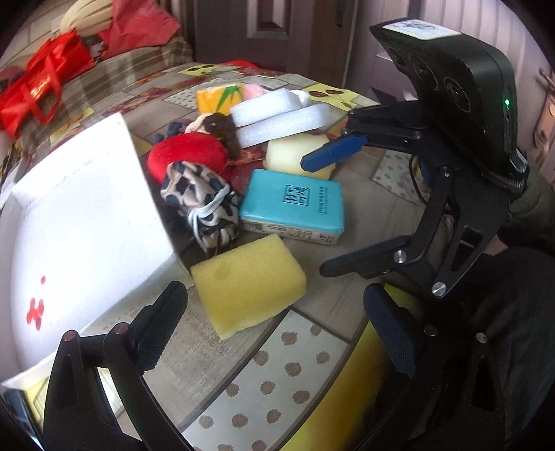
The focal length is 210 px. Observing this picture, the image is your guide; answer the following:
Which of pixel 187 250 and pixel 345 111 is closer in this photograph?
pixel 187 250

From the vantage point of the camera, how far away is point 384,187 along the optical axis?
0.722ft

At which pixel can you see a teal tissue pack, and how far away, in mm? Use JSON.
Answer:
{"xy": [293, 205], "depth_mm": 163}

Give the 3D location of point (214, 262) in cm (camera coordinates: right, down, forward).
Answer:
(-3.8, 2.2, 12.9)

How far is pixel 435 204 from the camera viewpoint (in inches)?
3.44

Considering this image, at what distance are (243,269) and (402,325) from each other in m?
0.093

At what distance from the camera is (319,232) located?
0.159m

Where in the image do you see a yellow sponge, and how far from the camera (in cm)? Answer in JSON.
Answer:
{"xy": [248, 283], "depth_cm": 12.2}

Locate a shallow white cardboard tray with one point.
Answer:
(87,226)

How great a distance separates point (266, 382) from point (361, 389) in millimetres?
64

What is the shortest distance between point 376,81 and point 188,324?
736 millimetres

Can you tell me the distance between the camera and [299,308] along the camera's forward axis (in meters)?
0.144

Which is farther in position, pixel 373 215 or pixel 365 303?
pixel 373 215

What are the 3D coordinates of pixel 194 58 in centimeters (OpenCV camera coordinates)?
(-33.3, -70.3, 63.8)

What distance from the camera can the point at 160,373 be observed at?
0.107m

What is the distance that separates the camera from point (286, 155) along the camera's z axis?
18.6cm

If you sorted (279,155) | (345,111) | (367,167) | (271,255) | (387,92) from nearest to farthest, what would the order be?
(271,255), (279,155), (367,167), (345,111), (387,92)

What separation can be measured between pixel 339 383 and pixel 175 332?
4.59 inches

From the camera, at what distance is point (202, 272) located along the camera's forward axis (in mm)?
124

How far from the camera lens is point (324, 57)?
43.8 centimetres
